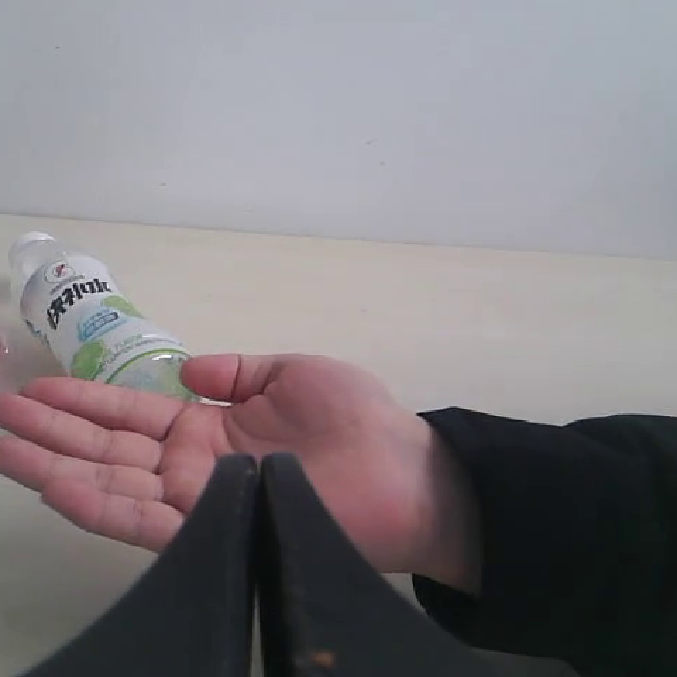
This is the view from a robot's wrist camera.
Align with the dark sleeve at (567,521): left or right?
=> right
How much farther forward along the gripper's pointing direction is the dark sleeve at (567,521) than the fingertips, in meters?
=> 0.082
